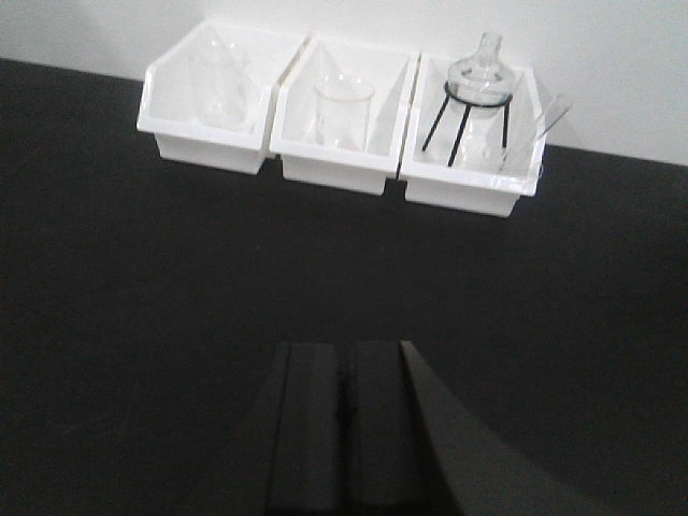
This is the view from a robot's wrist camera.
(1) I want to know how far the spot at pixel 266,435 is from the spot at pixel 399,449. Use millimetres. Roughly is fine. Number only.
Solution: 22
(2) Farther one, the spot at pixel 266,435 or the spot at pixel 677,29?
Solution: spot at pixel 677,29
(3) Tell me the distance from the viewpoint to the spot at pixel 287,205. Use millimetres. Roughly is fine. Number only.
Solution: 632
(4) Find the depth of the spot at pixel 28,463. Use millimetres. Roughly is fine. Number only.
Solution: 380
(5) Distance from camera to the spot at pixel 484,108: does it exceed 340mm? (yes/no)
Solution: yes
